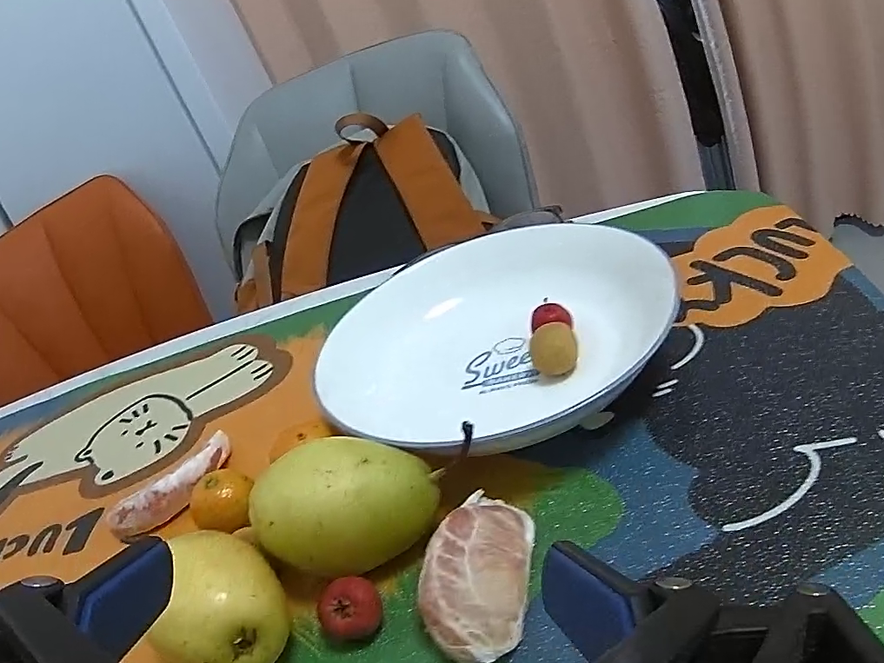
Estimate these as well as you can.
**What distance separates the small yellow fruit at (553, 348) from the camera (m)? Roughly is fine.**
0.32

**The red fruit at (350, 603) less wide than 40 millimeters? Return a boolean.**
true

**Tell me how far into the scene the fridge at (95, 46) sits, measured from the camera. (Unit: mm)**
995

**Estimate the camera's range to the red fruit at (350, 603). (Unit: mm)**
245

